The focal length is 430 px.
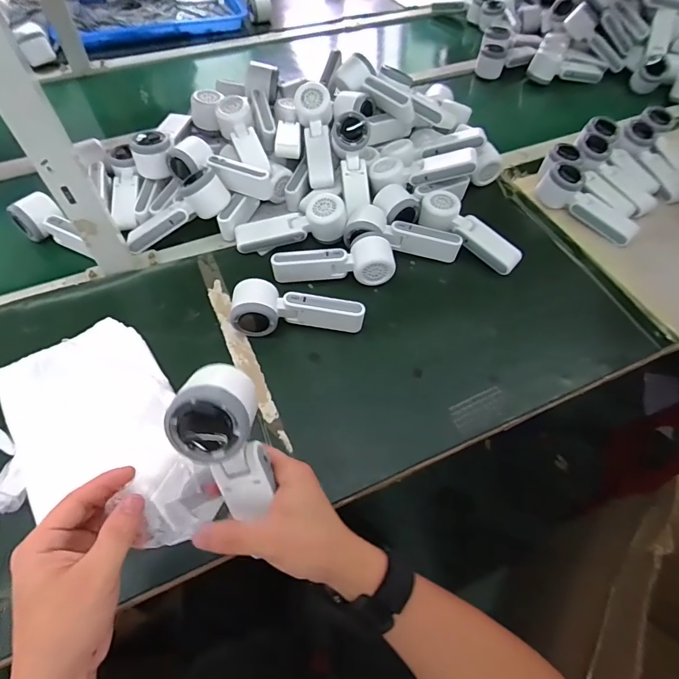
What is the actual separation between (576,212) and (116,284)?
0.704 m

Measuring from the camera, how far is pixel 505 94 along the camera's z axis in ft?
3.185

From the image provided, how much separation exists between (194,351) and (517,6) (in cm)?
121.2

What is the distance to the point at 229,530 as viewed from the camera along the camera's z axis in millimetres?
319

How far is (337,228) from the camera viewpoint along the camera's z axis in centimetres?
63.6

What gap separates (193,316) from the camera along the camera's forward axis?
22.60 inches

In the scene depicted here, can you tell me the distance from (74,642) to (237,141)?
0.655m

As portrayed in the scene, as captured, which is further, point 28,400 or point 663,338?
point 663,338

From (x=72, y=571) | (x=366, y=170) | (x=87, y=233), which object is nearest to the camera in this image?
(x=72, y=571)

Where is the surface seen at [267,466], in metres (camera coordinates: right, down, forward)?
(-0.057, 0.100, 0.336)

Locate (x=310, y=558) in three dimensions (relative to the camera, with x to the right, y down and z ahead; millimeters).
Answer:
(-22, 169, 329)

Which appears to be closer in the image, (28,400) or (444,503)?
(28,400)

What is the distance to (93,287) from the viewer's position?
22.90 inches

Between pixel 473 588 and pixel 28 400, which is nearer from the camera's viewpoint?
pixel 28 400

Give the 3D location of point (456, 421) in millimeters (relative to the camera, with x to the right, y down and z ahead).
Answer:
(136, 96, 497)

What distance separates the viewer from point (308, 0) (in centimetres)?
134.7

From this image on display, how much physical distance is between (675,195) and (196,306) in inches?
30.18

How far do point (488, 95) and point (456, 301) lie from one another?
651 millimetres

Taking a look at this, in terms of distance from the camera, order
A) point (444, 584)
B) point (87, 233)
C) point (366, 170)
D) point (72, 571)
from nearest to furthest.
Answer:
point (72, 571)
point (87, 233)
point (366, 170)
point (444, 584)

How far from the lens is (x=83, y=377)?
48.9cm

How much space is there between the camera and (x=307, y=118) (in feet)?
2.234

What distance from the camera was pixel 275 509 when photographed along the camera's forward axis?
33.1cm

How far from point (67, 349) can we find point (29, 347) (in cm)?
8.2
